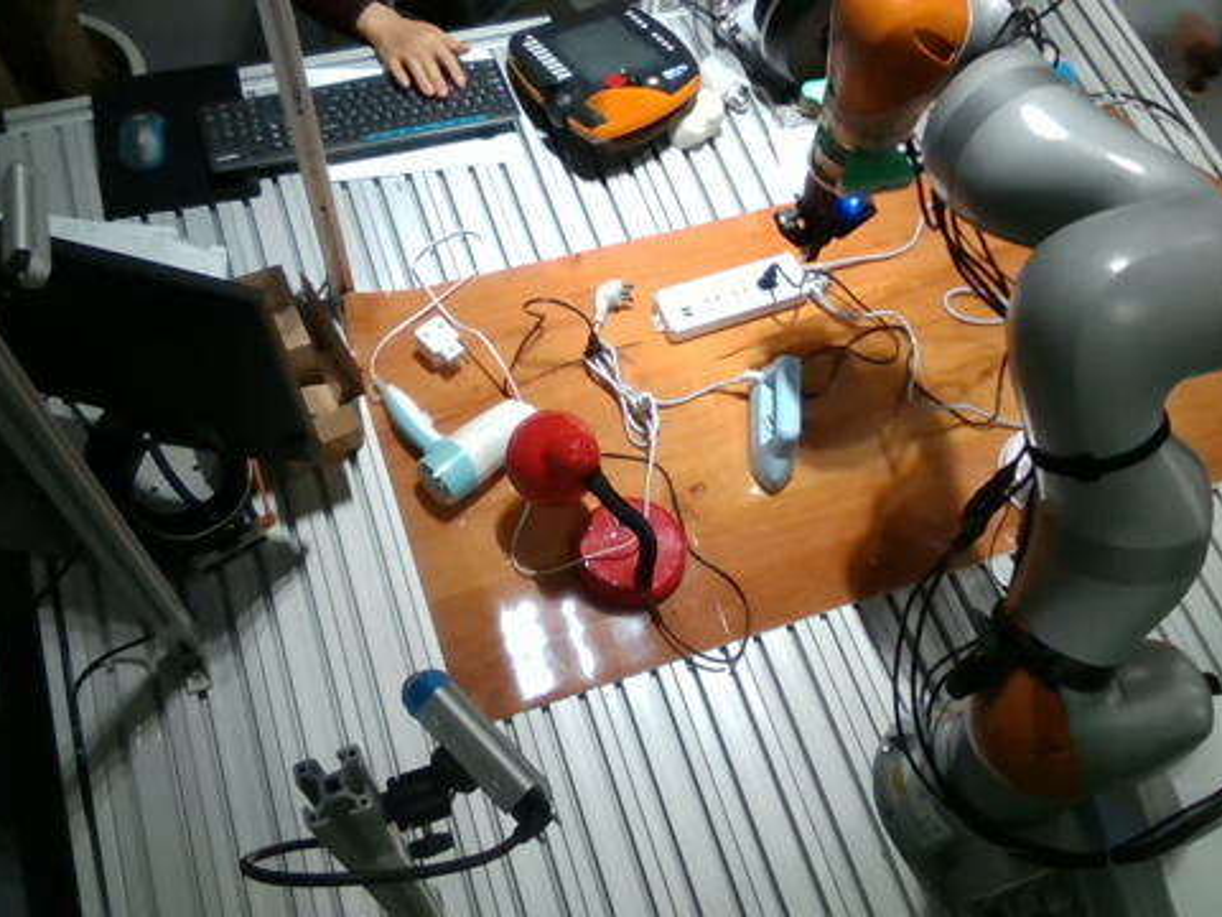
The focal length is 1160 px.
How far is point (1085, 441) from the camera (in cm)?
84.0
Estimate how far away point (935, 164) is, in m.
0.977
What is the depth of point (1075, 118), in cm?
90.2
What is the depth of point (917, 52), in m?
1.040
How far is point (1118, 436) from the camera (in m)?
0.829
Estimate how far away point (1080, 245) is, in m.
0.809
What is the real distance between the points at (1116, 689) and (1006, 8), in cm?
61.6
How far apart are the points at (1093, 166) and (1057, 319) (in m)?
0.167
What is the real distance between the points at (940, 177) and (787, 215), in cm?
36.7
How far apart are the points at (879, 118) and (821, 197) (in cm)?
16.4
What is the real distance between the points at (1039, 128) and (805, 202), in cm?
43.4
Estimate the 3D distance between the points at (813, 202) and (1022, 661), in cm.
58.8
